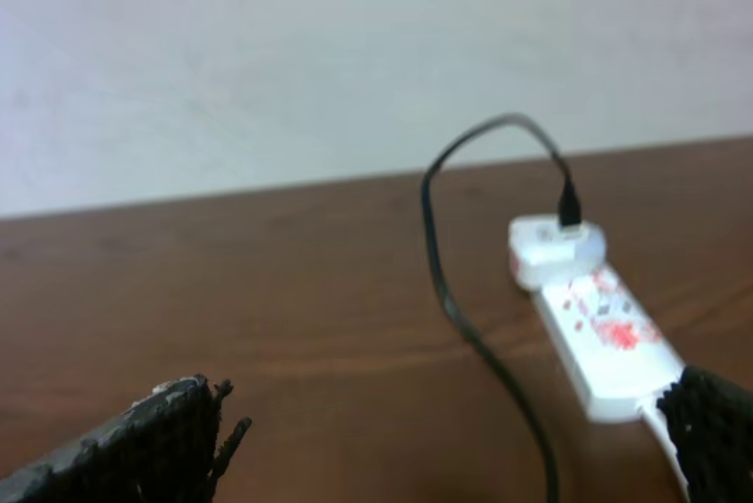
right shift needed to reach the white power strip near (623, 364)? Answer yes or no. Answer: yes
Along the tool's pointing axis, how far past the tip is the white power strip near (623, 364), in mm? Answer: approximately 152 mm
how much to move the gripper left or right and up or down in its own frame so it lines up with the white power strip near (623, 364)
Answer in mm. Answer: right by 115 mm and down by 108 mm
